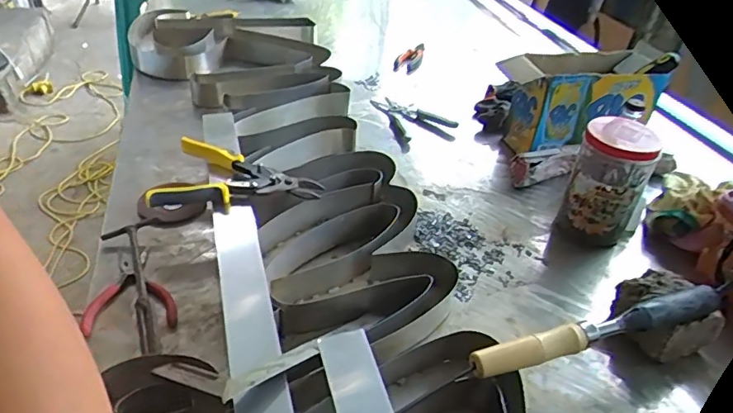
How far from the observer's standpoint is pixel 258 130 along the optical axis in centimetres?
97.1

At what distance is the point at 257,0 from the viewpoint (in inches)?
65.26

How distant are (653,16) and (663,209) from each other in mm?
1981

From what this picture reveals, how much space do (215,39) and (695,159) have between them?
46.00 inches

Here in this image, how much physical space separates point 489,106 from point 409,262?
55.9 centimetres

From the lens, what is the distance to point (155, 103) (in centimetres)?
112.6

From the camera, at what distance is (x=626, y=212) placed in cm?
79.2

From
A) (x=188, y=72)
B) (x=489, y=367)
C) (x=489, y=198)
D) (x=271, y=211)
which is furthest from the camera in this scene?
(x=188, y=72)

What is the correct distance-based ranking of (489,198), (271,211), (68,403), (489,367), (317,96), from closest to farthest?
(68,403) → (489,367) → (271,211) → (489,198) → (317,96)

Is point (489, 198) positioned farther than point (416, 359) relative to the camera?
Yes

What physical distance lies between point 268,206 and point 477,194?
36.6 cm

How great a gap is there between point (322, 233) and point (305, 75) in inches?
19.48

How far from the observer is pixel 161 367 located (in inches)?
20.69

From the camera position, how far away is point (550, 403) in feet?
1.93

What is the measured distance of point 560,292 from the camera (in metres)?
0.73

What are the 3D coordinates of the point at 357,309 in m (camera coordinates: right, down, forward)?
(-0.011, 0.126, 0.662)

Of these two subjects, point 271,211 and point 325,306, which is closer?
point 325,306

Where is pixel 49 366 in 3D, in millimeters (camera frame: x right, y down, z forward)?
(-148, 74, 250)

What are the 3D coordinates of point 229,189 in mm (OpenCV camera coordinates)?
(-192, -24, 750)

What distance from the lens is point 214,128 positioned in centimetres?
95.0

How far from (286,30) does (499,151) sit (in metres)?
0.62

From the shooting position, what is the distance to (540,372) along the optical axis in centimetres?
61.8

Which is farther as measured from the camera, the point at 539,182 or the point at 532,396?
the point at 539,182
